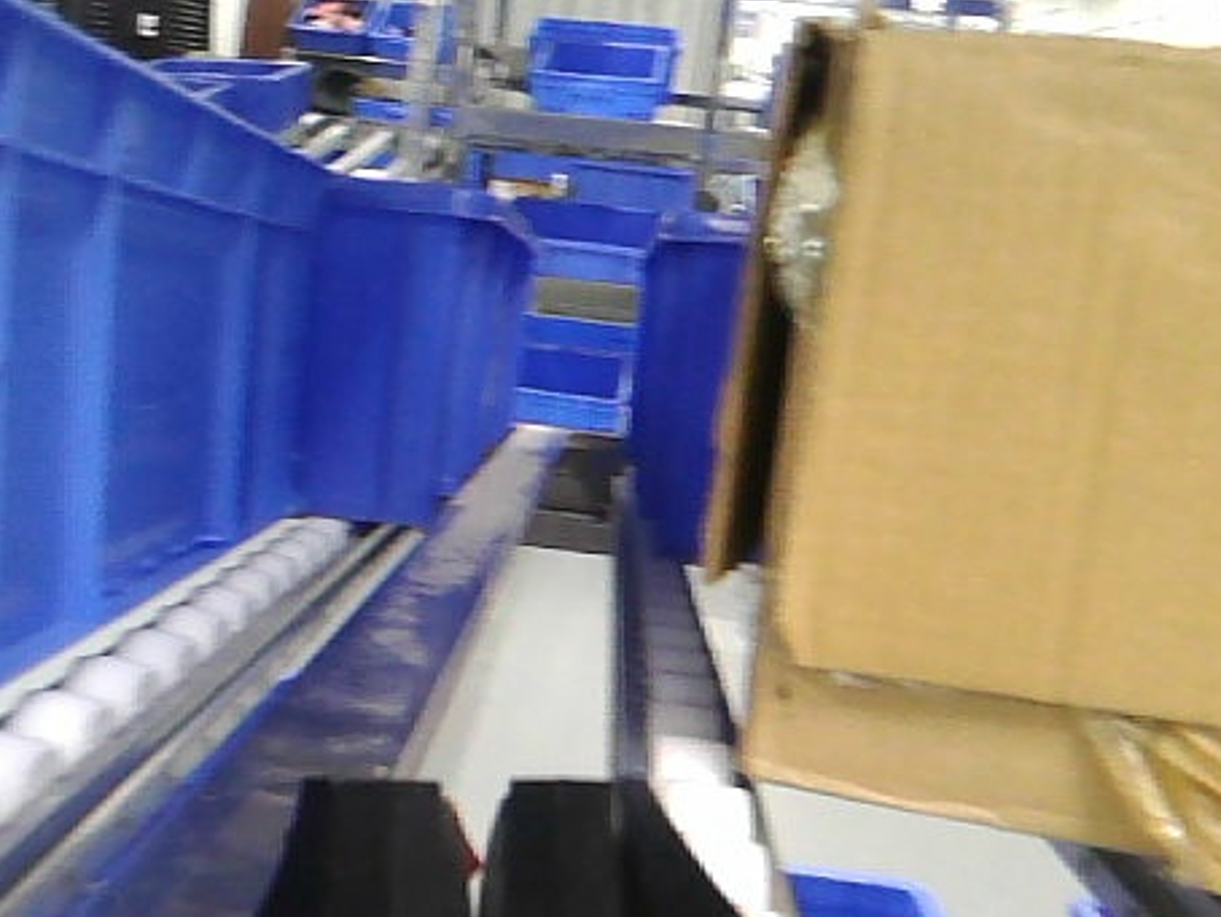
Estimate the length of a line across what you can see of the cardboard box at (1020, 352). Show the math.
Real size ≈ 19.4 cm
Edges: (1020, 36), (1020, 826)
Apparent size = 826 - 36 = 790 px
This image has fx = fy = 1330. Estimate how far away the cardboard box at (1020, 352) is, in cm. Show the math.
Depth = focal length × real size / apparent size = 1330 × 19.4 / 790 = 32.7 cm
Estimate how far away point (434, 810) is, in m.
0.104
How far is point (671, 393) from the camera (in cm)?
66.7
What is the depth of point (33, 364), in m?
0.347
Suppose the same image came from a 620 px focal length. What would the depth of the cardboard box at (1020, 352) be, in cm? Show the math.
Depth = focal length × real size / apparent size = 620 × 19.4 / 790 = 15.2 cm
